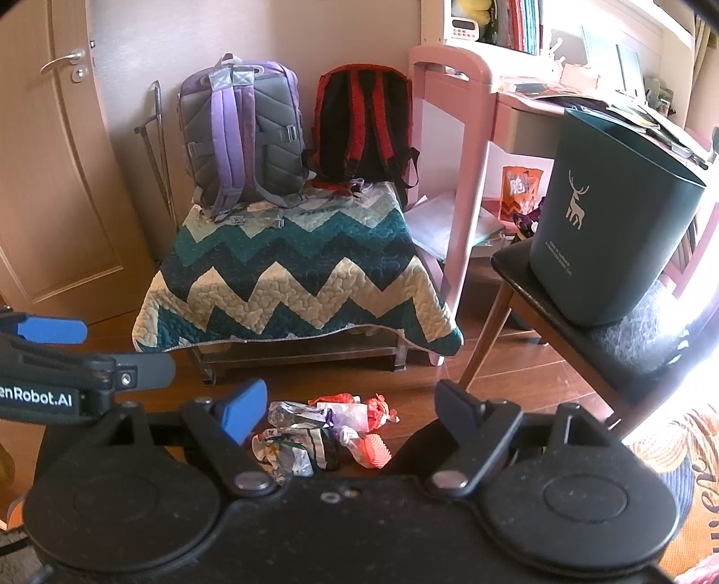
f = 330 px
Input: How far apart, point to point, are the point at (197, 283) and the purple-and-grey backpack at (242, 130)?
Output: ~14.8in
Input: Along the viewing direction, how far away is the zigzag quilt at (292, 278)?
Output: ~26.5in
Input: Depth to the wooden chair at (507, 309), please.
Output: ~24.9in
Input: How far into the scene is the pink desk at (477, 136), counting from the camera?
Output: ~20.0in
Input: Find the distance between the red wrapper at (375, 410) and the camera.
Output: ~31.4in
Input: camera to the wooden floor at (530, 359) distance pls
Output: ~37.6in
